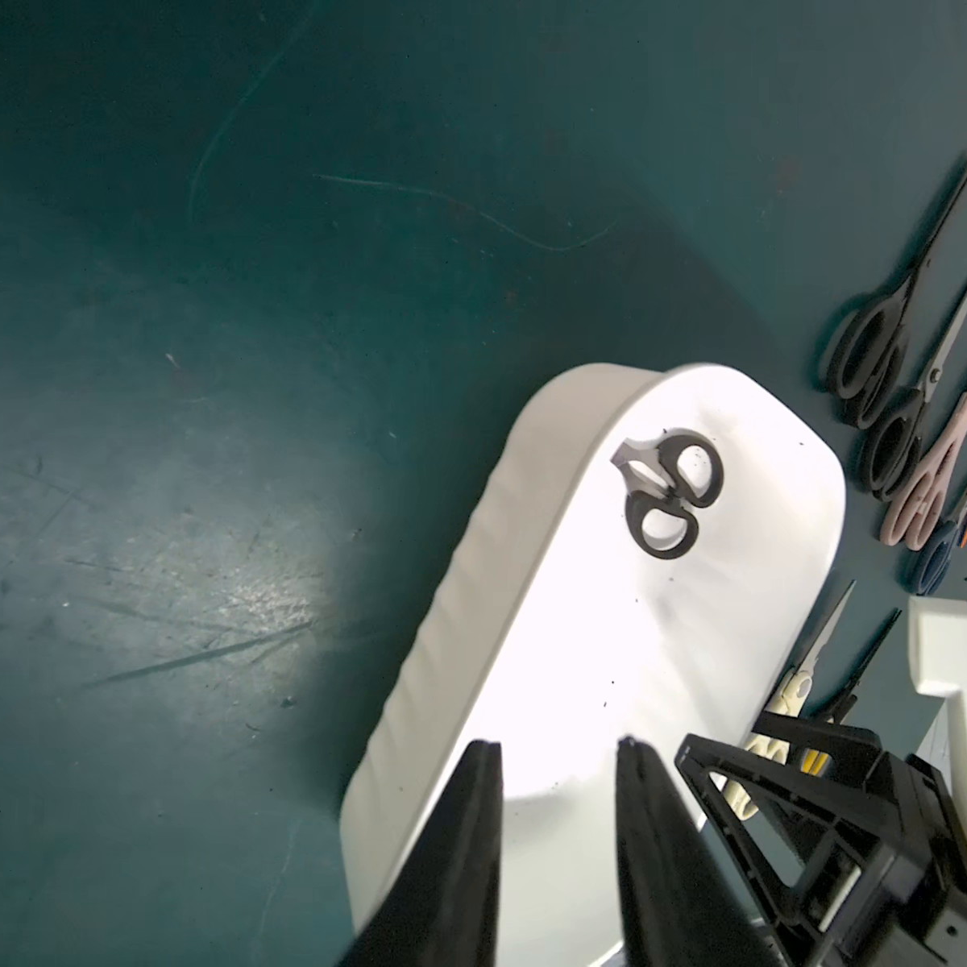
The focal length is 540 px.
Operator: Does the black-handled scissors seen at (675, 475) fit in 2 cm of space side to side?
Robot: No.
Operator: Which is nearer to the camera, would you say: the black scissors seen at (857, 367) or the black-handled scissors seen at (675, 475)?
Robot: black-handled scissors
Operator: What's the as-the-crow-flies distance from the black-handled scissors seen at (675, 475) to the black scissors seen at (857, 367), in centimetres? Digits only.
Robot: 16.1
